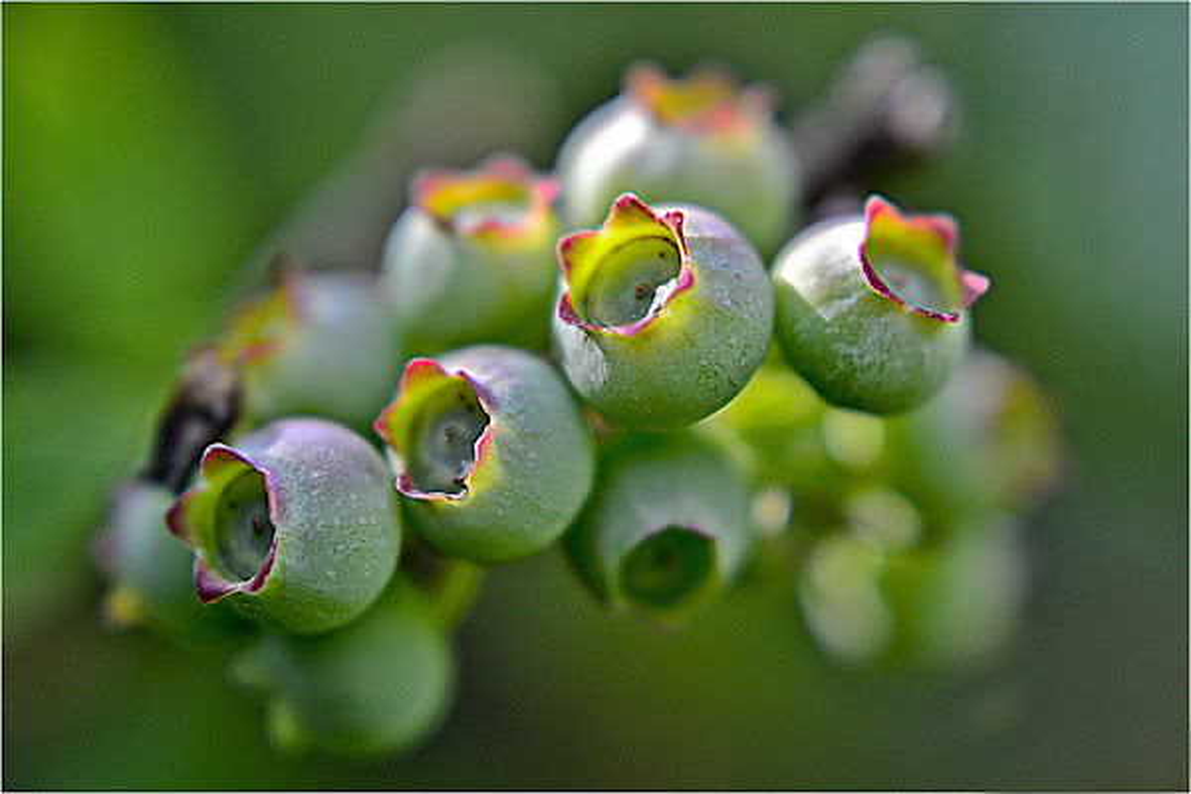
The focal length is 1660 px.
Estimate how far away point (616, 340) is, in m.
0.06
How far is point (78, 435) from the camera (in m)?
0.09
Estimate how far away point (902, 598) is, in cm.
8.3
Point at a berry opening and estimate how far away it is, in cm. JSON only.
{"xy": [445, 439], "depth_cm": 6.4}
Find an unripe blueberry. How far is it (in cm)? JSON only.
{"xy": [685, 153], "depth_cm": 7.5}
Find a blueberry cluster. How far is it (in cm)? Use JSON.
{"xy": [590, 421], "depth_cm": 6.7}
